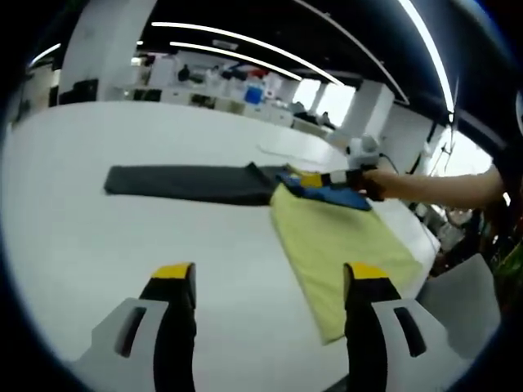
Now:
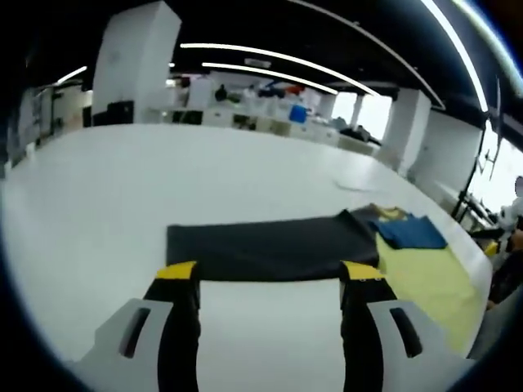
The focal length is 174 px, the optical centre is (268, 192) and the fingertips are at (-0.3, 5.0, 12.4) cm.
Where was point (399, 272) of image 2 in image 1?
[299, 215]
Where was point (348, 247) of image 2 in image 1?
[245, 186]
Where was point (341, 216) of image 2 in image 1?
[249, 167]
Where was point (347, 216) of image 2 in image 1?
[253, 167]
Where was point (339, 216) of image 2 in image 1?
[247, 167]
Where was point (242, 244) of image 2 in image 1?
[162, 177]
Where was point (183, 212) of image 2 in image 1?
[125, 160]
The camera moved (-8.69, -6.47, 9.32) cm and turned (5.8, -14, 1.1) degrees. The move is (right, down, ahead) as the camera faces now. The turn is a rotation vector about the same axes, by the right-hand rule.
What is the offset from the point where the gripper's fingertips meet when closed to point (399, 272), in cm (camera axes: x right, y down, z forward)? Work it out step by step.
Match in image 1: (299, 215)
Lens distortion: too large to triangulate
Estimated depth ≈ 20.2 cm
Right of the camera ≈ 21.6 cm
Down from the camera ≈ 13.1 cm
Offset = (right, down, depth) - fingertips = (21.6, 13.1, 20.2) - (-0.3, 5.0, 12.4) = (21.9, 8.1, 7.8) cm
Between the fingers? no
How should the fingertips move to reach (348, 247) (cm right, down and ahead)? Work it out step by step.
Match in image 1: (245, 186)
Lens distortion: too large to triangulate
Estimated depth ≈ 25.1 cm
Right of the camera ≈ 13.1 cm
Down from the camera ≈ 8.8 cm
Offset = (right, down, depth) - fingertips = (13.1, 8.8, 25.1) - (-0.3, 5.0, 12.4) = (13.4, 3.8, 12.7) cm
Between the fingers? no
